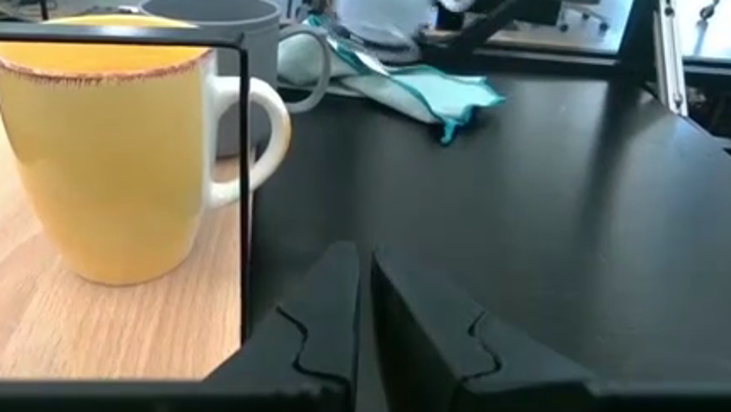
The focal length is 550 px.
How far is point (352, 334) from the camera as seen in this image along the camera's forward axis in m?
0.069

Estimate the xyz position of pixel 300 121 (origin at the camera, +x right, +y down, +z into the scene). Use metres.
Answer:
(-0.063, -0.080, 0.518)

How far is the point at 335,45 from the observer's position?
1.837 feet

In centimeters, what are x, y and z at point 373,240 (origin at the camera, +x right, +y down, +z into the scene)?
(0.4, 2.3, 37.0)

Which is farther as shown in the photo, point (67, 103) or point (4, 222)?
point (4, 222)

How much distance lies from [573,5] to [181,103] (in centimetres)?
81.0

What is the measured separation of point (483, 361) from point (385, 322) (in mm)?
30

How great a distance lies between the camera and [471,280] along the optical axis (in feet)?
1.138

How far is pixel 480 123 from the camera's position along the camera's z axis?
551 millimetres

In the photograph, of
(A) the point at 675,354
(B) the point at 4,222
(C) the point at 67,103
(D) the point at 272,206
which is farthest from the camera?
(D) the point at 272,206

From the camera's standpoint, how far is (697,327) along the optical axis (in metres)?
0.332

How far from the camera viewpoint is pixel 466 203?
42.2cm

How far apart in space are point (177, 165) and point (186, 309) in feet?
0.213

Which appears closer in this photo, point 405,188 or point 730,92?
point 405,188

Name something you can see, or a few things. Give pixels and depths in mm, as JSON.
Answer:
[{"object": "orange cup", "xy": [114, 152], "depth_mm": 195}]

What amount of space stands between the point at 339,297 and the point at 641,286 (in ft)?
1.083

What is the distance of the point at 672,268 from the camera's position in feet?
1.243

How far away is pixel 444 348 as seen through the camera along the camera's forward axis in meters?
0.066
